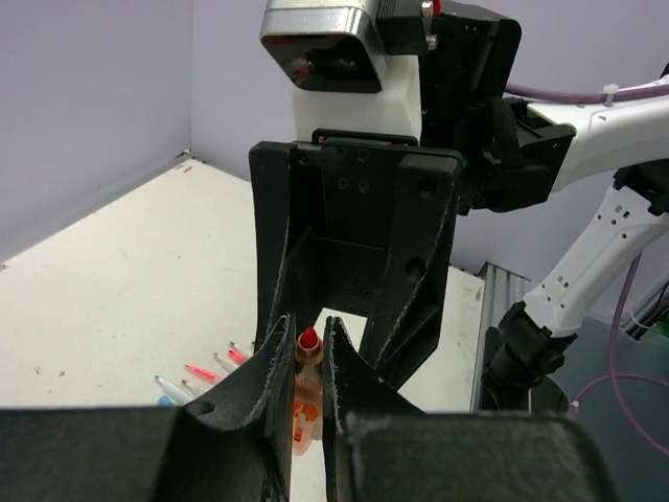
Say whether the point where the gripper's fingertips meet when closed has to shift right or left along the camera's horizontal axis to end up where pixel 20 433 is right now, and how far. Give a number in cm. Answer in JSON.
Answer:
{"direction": "left", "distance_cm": 1.8}

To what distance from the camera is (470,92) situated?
22.5 cm

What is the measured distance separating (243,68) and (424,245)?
0.806m

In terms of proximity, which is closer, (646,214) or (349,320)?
(646,214)

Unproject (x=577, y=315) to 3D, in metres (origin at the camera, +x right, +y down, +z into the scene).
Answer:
(0.293, 0.076, 0.501)

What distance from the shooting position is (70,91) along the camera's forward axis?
0.625 meters

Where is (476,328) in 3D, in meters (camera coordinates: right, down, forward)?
(0.238, 0.132, 0.717)

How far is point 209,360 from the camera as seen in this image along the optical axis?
0.545 meters

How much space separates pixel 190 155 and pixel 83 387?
2.080 feet

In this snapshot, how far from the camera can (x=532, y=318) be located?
1.753 ft

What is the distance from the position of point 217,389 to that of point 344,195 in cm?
11.7

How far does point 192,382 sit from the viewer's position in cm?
51.5

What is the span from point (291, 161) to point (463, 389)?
1.760 ft

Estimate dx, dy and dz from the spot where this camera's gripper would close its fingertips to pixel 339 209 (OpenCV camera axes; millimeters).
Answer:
(7, -45, 43)

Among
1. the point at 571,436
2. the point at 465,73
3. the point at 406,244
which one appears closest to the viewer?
the point at 571,436

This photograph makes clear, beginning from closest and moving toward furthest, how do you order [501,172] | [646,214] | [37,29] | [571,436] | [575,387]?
[571,436]
[501,172]
[646,214]
[37,29]
[575,387]

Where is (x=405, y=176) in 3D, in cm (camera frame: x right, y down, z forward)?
(2.5, -3.0, 15.8)

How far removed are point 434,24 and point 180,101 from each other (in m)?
0.821

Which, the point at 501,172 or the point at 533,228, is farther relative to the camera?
the point at 533,228

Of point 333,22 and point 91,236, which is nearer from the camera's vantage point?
point 333,22

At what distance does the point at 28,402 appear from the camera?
0.452 metres

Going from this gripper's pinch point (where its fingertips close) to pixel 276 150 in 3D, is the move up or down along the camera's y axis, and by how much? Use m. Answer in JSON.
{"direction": "up", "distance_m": 0.069}

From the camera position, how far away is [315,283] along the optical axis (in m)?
0.214

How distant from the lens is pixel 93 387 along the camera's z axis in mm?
481

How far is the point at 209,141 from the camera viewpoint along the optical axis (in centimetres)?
96.0

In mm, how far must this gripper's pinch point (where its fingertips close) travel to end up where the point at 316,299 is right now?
69

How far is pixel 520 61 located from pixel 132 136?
713mm
